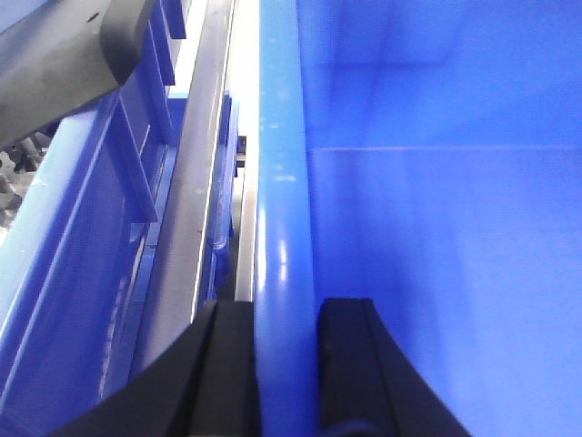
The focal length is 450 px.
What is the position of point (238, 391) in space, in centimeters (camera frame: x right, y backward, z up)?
(-0.7, -7.9, -3.4)

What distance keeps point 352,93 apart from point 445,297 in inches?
5.36

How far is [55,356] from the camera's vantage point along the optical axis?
0.195 meters

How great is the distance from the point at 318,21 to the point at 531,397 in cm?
22.9

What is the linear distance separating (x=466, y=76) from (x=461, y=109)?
26 mm

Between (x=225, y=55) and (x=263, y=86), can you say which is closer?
(x=263, y=86)

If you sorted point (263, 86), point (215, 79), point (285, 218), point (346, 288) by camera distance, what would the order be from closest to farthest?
1. point (285, 218)
2. point (263, 86)
3. point (346, 288)
4. point (215, 79)

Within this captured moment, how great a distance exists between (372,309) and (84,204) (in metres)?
0.158

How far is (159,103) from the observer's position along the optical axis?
41.6 centimetres

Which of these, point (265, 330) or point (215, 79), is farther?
point (215, 79)

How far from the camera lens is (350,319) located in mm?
98

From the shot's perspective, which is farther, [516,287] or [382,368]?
[516,287]

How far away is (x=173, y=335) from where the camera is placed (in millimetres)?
295

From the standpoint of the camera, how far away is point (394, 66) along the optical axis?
26.1 cm

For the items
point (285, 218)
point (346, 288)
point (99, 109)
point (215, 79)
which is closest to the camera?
point (285, 218)

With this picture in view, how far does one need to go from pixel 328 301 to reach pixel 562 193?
29.0 cm

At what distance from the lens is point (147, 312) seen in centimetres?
31.1

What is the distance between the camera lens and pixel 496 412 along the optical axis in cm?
23.1

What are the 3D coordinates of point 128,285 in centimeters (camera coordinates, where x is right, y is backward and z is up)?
(-10.9, -32.3, -6.3)

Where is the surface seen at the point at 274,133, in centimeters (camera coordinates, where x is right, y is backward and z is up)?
(-0.2, -13.2, 1.9)

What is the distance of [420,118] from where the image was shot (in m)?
0.287

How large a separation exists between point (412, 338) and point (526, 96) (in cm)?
16.4

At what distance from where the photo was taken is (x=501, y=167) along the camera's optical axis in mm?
324
